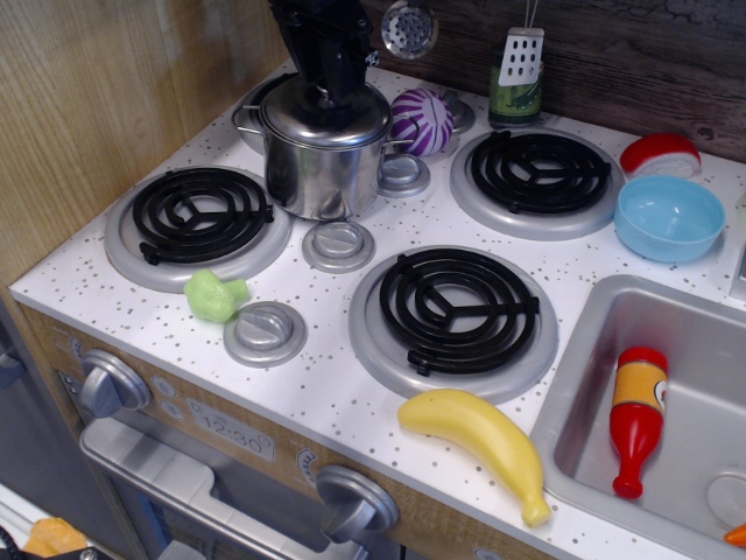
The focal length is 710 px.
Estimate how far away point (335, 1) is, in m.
0.440
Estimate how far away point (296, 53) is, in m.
0.487
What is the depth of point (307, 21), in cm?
46.2
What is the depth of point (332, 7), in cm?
43.8
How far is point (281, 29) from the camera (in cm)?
47.7
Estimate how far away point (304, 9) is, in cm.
44.0
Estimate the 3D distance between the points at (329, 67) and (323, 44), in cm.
1.6
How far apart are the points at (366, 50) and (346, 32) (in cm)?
1.7
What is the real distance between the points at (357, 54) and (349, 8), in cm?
2.7
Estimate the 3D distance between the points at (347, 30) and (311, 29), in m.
0.049
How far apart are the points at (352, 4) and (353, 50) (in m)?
0.028
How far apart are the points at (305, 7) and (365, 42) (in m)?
0.044
